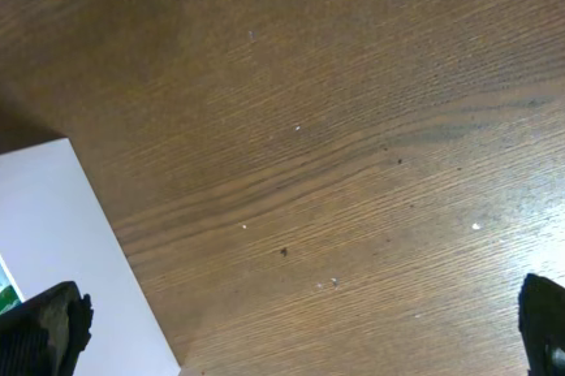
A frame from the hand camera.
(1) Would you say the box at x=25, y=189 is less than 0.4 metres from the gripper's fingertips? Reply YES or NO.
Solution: YES
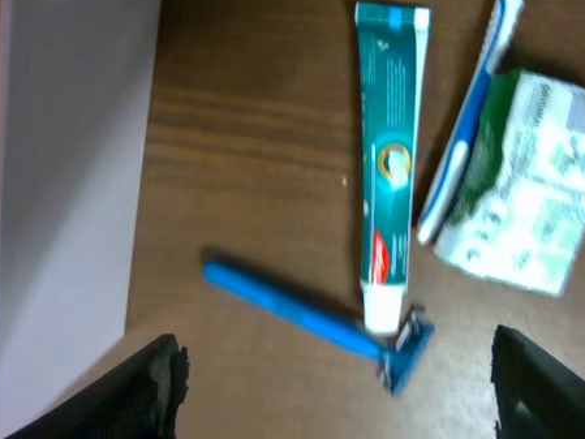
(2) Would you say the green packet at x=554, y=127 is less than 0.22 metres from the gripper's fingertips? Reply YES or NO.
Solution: YES
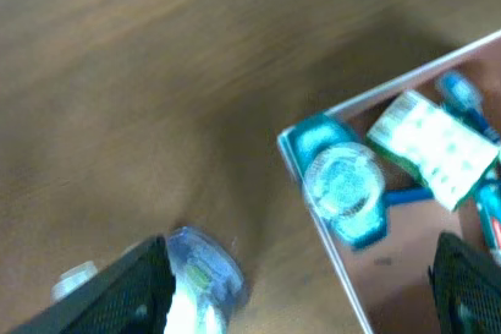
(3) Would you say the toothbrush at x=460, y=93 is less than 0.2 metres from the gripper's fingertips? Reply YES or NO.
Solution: NO
